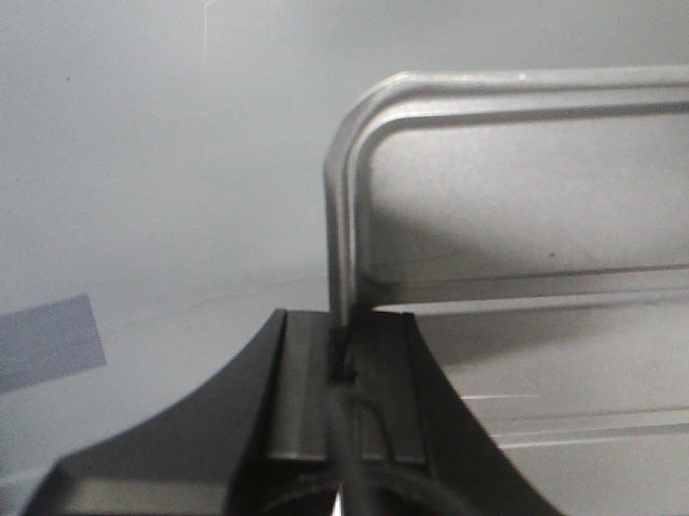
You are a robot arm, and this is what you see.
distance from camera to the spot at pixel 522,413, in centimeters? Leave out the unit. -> 15.1
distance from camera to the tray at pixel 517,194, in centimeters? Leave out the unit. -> 12.4
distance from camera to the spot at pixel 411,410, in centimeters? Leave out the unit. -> 8.2
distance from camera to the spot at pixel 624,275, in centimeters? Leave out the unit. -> 13.2
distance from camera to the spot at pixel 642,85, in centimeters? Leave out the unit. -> 11.4
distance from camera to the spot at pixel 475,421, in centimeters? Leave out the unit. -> 8.1
